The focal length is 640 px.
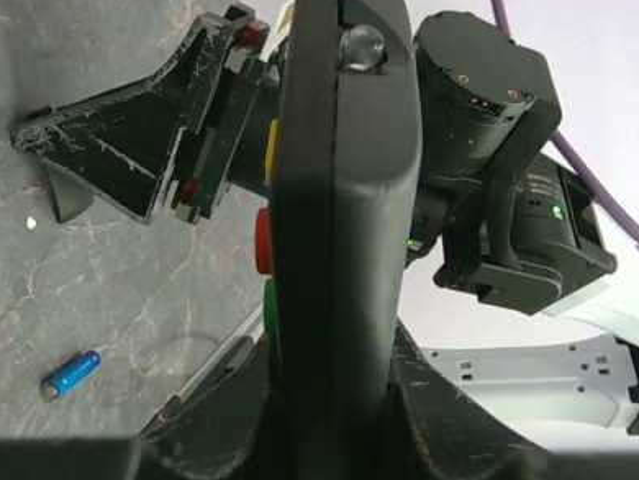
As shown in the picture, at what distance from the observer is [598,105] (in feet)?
2.476

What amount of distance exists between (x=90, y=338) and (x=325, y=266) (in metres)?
0.345

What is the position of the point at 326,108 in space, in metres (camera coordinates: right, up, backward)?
(0.001, 0.013, -0.063)

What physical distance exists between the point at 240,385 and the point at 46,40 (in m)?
0.324

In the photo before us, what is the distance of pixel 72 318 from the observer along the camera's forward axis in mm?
358

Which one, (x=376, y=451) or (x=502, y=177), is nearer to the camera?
(x=376, y=451)

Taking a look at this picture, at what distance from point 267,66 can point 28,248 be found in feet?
0.495

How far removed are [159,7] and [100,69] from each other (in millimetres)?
127

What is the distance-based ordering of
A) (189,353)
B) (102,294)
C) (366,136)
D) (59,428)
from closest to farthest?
(366,136)
(59,428)
(102,294)
(189,353)

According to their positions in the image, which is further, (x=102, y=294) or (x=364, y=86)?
(x=102, y=294)

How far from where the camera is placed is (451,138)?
0.265 metres

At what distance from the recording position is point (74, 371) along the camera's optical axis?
34.1 cm

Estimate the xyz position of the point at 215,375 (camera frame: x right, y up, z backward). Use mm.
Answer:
(-89, -117, -555)

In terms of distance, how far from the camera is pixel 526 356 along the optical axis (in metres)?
0.493

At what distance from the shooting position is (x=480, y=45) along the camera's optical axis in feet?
0.865

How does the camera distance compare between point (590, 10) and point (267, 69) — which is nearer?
point (267, 69)

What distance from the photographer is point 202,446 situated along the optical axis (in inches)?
2.86

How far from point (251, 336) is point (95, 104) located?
405 millimetres

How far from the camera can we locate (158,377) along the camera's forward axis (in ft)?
1.500

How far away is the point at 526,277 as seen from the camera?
1.008 ft

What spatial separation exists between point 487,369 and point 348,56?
1.494ft

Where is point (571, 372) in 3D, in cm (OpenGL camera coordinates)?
(19.1, -10.1, -47.7)

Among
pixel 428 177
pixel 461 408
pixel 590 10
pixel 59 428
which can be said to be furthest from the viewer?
pixel 590 10
